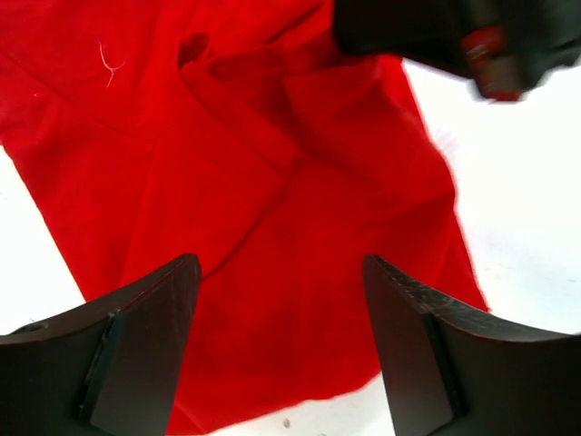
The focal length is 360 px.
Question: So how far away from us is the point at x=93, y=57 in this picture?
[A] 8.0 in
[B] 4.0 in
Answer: [A] 8.0 in

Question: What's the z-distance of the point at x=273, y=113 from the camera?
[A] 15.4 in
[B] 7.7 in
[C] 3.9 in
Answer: [B] 7.7 in

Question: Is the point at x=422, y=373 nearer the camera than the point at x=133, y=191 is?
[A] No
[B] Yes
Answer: [B] Yes

